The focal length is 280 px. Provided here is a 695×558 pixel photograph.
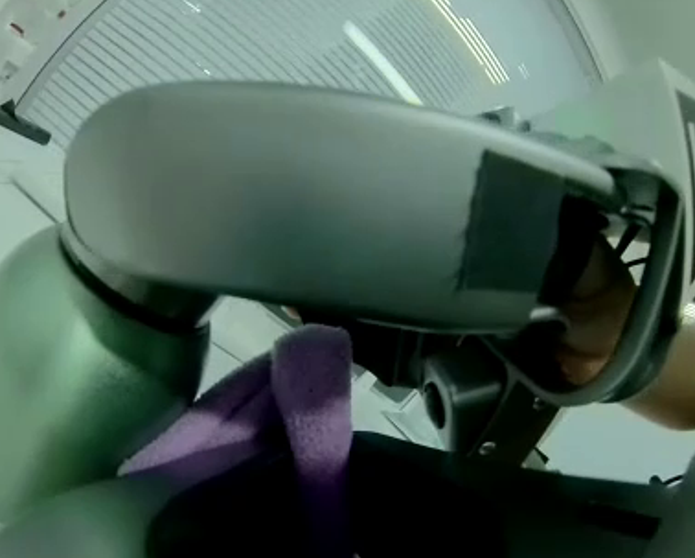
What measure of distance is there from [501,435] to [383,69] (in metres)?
0.731

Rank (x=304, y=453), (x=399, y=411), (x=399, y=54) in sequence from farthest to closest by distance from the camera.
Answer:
1. (x=399, y=411)
2. (x=399, y=54)
3. (x=304, y=453)

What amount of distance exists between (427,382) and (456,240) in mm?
90

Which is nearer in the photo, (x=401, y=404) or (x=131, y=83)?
(x=131, y=83)

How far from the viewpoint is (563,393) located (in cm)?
7.5

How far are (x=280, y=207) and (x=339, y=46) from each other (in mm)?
705

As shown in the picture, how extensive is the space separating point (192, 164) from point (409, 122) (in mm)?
31

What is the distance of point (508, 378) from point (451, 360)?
0.024 m

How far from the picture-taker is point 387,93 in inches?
23.32

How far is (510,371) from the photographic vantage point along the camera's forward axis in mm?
96

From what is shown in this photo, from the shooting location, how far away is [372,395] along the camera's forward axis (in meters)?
0.676

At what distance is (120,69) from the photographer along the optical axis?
376 mm

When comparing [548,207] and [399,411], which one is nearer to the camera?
[548,207]

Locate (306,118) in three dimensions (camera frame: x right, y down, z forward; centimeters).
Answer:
(-0.5, -2.2, 3.5)

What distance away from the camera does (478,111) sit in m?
0.695

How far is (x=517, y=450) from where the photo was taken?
0.103 metres

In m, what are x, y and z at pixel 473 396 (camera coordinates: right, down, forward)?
(0.049, 0.044, 0.097)

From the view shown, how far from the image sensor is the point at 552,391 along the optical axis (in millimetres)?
78

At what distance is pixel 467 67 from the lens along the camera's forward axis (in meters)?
0.653

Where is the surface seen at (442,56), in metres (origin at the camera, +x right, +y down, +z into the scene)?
(0.258, -0.584, 0.620)

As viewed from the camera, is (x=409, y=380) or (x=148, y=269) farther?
(x=409, y=380)

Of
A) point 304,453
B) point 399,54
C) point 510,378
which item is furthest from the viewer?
point 399,54
